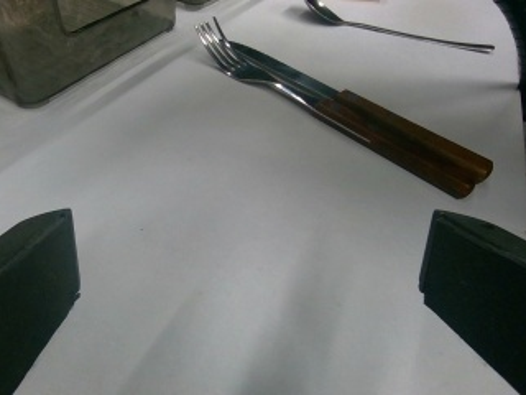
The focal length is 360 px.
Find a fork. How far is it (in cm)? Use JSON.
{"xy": [400, 150], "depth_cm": 20.4}
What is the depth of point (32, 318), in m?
0.070
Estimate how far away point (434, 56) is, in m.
0.308
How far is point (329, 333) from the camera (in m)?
0.141
